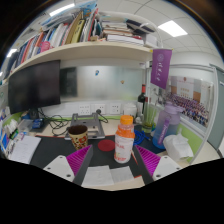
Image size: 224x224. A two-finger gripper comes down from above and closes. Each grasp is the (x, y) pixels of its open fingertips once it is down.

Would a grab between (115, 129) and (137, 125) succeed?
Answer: Yes

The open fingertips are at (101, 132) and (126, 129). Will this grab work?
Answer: No

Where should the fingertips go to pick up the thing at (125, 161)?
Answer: [[114, 125], [137, 128]]

